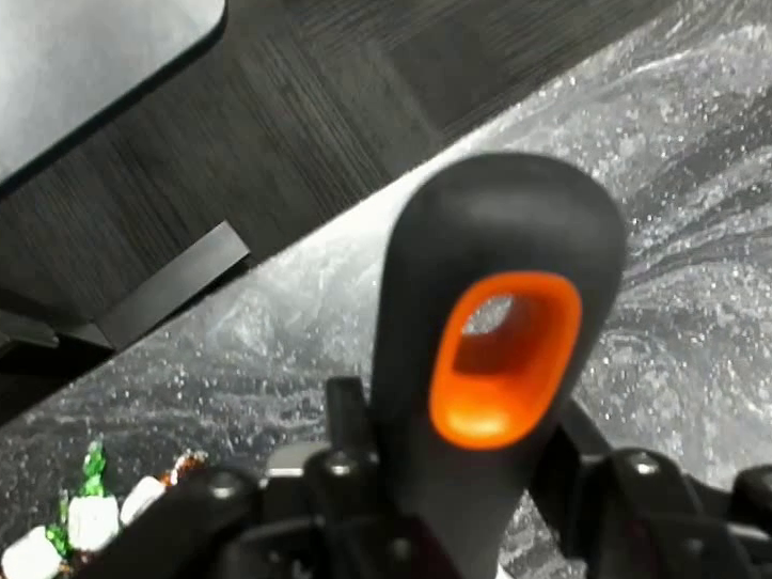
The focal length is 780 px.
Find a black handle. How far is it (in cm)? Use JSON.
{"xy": [505, 206], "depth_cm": 11.3}
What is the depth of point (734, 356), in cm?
35.8
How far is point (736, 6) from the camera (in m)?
0.373
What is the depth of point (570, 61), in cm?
145.8
